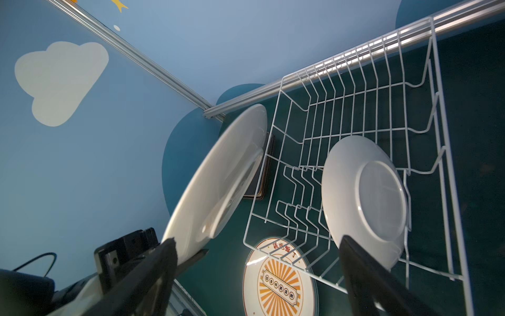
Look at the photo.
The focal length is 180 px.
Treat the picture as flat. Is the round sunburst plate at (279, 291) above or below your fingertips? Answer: below
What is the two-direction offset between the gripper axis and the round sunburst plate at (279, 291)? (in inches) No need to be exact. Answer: right by 2 and down by 15
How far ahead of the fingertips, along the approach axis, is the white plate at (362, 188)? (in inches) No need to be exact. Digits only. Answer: 5
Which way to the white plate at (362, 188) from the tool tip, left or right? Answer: right
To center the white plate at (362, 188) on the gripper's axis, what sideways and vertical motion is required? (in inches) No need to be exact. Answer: right by 6 and down by 3
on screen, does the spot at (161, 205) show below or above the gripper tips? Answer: above
